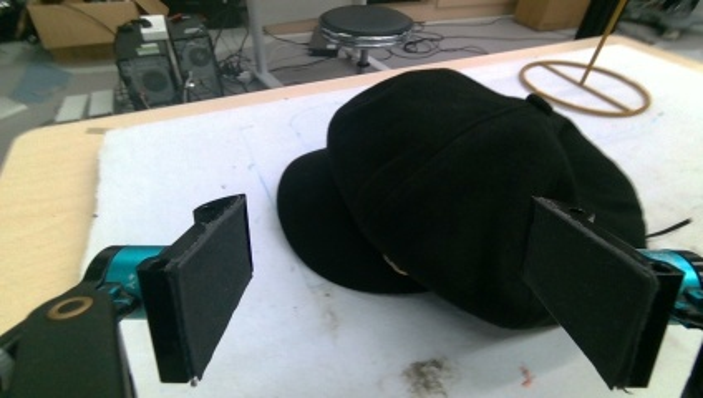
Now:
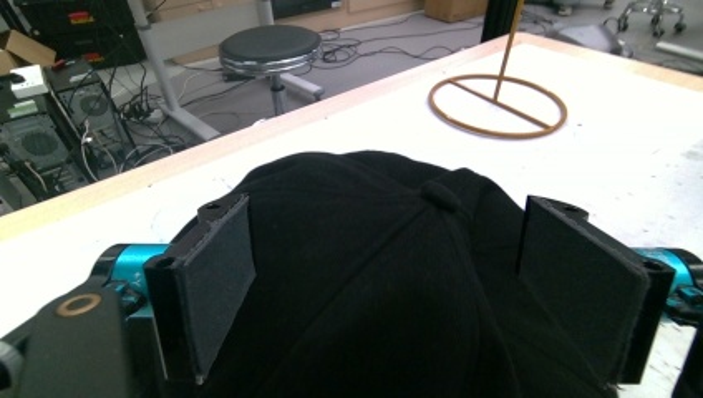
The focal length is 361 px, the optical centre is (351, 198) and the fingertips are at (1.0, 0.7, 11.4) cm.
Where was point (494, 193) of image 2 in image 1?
[573, 132]
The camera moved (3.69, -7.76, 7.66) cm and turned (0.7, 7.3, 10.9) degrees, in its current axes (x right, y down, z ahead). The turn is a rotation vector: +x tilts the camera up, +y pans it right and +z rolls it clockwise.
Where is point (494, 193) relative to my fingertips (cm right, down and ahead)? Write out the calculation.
In image 1: (573, 132)
Lens distortion: small
With the camera's turn undone = (573, 132) rotated by (-0.7, -7.3, -10.9) degrees = (499, 107)
Disparity in y = 107 - 193 = -86 px
Pixels from centre = 107 - 198 = -91 px
Depth = (focal length * move down - pixels from centre * move ahead) / disparity = (361 * (-7.76) - (-91) * 7.66) / (-86) = (-2801.36 - (-697.06)) / (-86) = -2104.3 / (-86) = 24.5 cm
Right of the camera = (x - centre x) * depth / focal length = (494 - 351) * 24.5 / 361 = 9.7 cm
Down from the camera = (y - centre y) * depth / focal length = (193 - 198) * 24.5 / 361 = -0.3 cm
Offset = (right, down, depth) - fingertips = (9.7, -0.3, 24.5) - (1.0, 0.7, 11.4) = (8.7, -1.0, 13.1) cm
Would closing now pinch that exact spot? no
